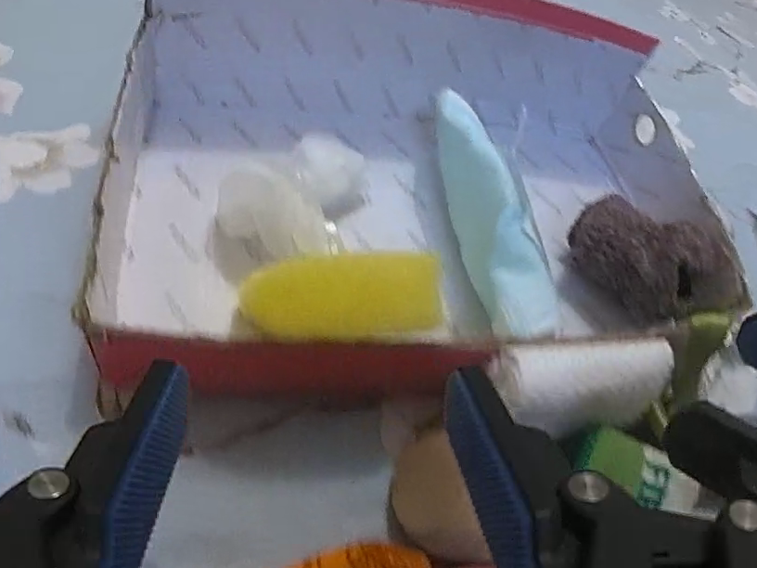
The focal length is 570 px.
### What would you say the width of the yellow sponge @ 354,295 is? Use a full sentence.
A gripper closing on the yellow sponge @ 354,295 needs an opening of about 2.4cm.

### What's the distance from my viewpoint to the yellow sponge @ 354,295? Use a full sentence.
The yellow sponge @ 354,295 appears at a camera distance of 15.8cm.

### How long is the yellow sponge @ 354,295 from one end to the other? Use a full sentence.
The overall length of the yellow sponge @ 354,295 works out to 5.8cm.

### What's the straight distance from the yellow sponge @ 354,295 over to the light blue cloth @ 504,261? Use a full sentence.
In the real scene, the yellow sponge @ 354,295 and the light blue cloth @ 504,261 are separated by 7.1cm, point to point.

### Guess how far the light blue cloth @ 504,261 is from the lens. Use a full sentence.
The z-distance from the camera to the light blue cloth @ 504,261 is 19.9cm.

